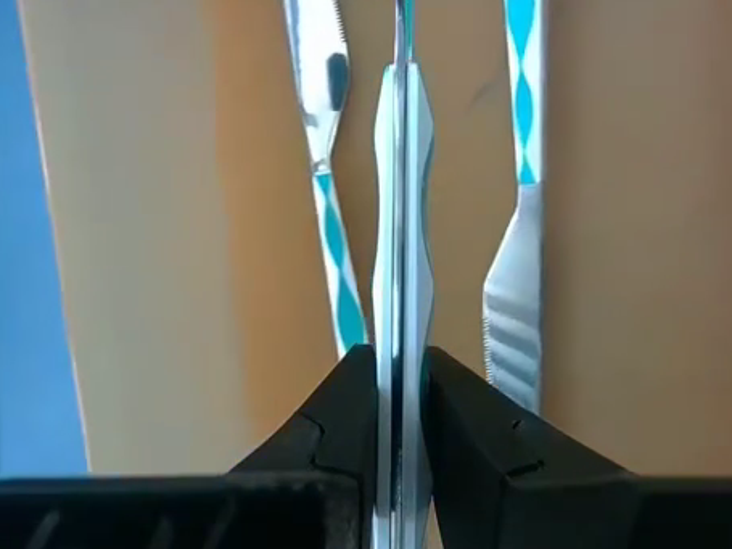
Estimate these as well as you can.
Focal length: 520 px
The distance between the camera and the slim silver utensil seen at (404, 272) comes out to 0.097 m.
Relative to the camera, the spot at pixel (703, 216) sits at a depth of 0.147 m.
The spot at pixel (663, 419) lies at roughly 0.158 m from the camera.
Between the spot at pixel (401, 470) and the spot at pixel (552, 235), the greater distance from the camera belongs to the spot at pixel (552, 235).
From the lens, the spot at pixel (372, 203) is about 0.173 m away.
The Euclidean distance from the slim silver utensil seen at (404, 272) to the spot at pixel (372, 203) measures 0.080 m.
